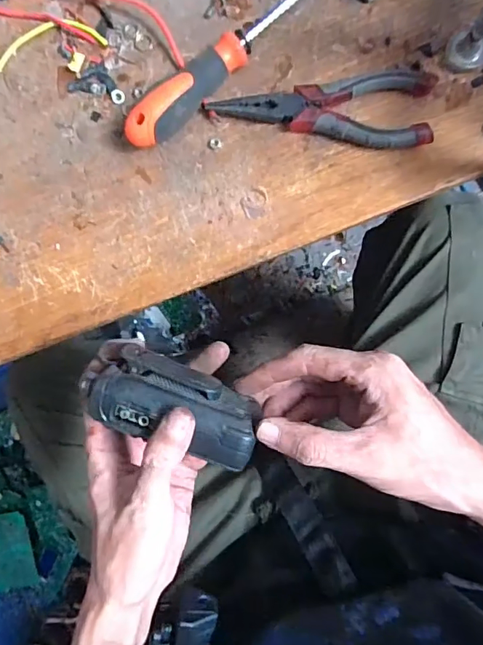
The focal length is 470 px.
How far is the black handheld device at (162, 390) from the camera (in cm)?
27.6
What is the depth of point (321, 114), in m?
0.328
